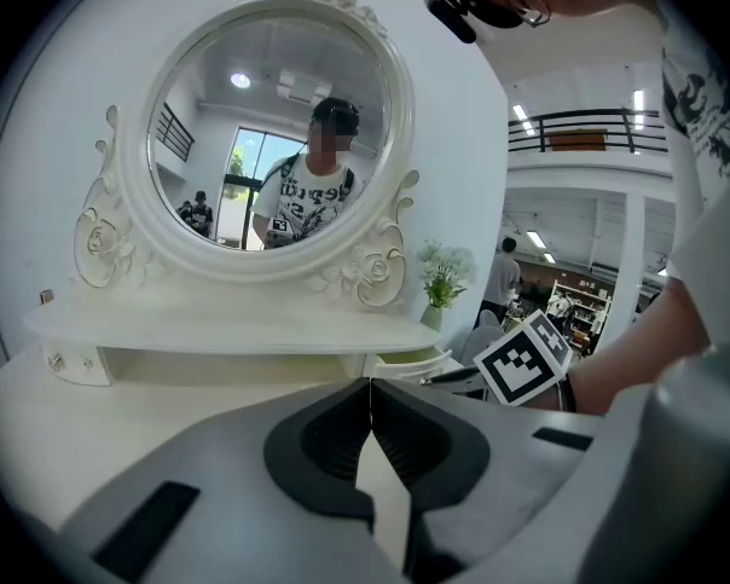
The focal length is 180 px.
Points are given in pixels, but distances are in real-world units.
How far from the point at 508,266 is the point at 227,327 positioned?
7.579ft

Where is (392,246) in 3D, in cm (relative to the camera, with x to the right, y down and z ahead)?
(5.7, -9.8, 37.7)

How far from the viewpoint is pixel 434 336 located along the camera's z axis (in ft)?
1.136

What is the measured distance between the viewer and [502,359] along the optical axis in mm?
147

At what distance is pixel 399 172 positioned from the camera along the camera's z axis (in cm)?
32.0

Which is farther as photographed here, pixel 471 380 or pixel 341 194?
pixel 341 194

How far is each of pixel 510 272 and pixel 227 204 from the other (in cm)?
232.8

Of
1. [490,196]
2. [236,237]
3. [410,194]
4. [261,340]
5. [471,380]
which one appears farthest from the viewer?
[490,196]

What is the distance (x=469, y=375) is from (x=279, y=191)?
40.5 cm

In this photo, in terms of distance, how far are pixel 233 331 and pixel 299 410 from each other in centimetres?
22.1

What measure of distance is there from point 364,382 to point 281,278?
0.813 feet

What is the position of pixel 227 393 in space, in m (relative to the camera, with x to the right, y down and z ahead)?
(-0.207, 0.153, 0.219)

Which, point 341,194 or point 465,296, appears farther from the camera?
point 465,296

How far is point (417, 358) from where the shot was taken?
33.0 cm

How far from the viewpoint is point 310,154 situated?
0.269m

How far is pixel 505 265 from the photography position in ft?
5.536

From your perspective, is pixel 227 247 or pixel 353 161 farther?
pixel 353 161

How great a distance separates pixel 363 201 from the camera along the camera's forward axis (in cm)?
31.3

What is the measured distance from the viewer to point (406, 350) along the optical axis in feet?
0.949

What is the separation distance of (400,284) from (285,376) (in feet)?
0.979

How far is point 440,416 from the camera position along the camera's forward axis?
0.063 m

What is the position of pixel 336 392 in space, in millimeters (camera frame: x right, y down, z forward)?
(-15, 52, 88)

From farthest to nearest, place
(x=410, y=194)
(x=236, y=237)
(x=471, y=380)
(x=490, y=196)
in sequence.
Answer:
1. (x=490, y=196)
2. (x=410, y=194)
3. (x=236, y=237)
4. (x=471, y=380)
